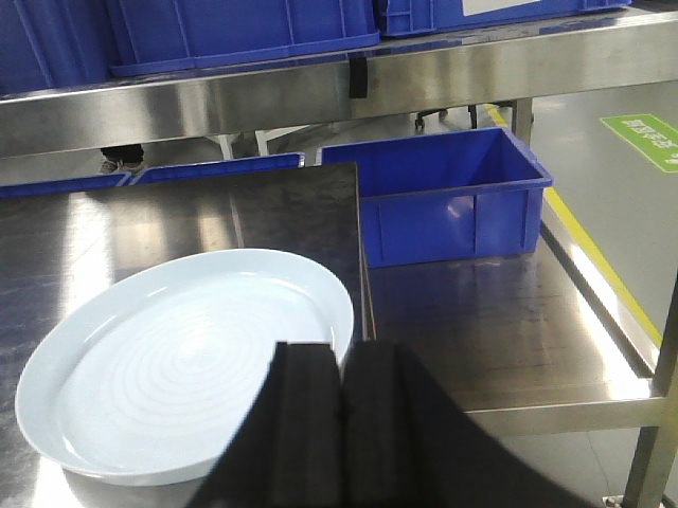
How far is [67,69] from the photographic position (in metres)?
0.570

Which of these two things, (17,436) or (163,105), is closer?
(17,436)

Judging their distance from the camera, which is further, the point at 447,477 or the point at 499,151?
the point at 499,151

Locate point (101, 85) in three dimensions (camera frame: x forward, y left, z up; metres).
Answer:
(0.577, 0.258, 0.167)

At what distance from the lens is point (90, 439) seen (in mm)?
264

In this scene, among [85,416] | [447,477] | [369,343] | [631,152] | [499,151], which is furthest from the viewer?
[631,152]

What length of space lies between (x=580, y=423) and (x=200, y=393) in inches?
25.85

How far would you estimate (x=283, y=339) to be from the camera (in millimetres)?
316

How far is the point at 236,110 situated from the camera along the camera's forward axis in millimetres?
537

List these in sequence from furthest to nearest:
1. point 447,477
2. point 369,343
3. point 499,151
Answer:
point 499,151
point 369,343
point 447,477

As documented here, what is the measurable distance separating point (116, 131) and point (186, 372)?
1.115 feet

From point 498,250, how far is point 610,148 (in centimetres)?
166.3

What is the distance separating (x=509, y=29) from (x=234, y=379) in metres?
0.520

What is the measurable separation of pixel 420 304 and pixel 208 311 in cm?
73.0

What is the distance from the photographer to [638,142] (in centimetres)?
247.0

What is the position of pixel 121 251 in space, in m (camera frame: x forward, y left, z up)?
(0.449, 0.184, -0.010)

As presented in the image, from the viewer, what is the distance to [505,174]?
47.31 inches

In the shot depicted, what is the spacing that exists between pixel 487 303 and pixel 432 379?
3.094 ft

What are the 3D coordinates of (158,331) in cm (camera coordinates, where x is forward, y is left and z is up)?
(33.3, 11.3, -5.8)

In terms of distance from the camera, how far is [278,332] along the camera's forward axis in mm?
320

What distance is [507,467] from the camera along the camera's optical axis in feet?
0.240

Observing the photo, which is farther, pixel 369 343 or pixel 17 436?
pixel 17 436

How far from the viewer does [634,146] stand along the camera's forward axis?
2442 mm
